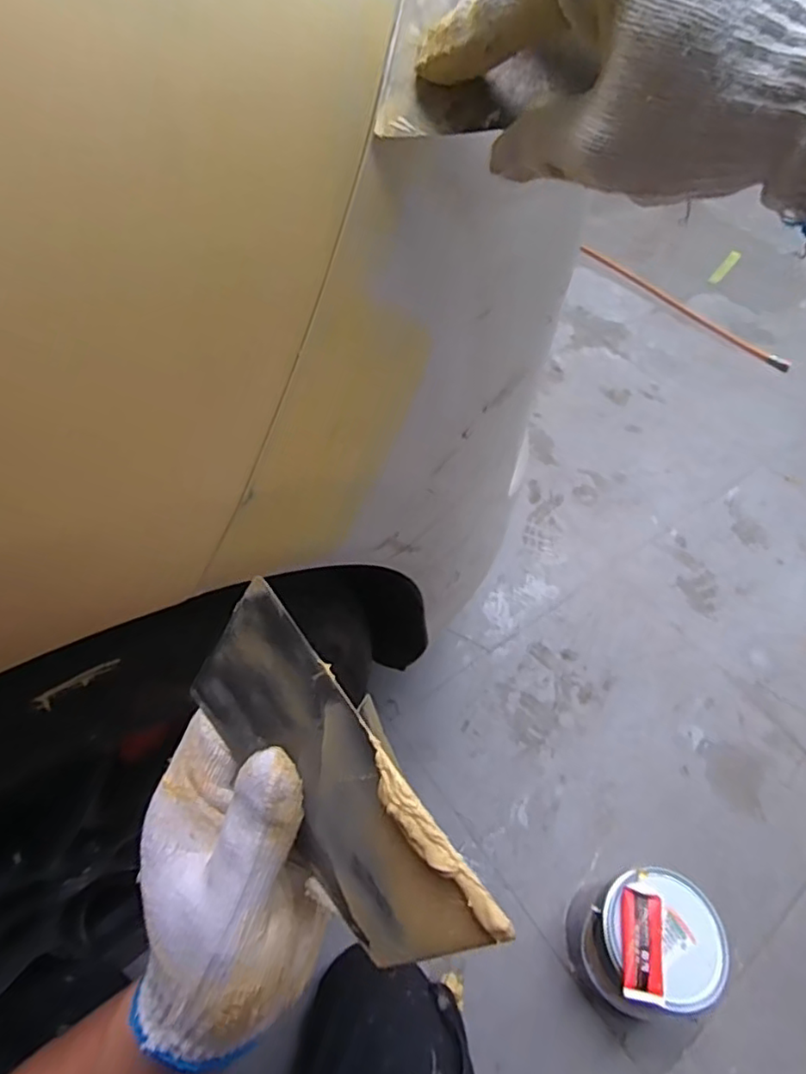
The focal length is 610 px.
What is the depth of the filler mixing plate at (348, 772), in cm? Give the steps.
Edge pixels: (244, 592), (484, 948)
Real size ≈ 15.2 cm
Size in pixels = √((484 − 244)² + (948 − 592)²) = 429 px
Distance = focal length × real size / size in pixels = 610 × 15.2 / 429 = 21.6 cm
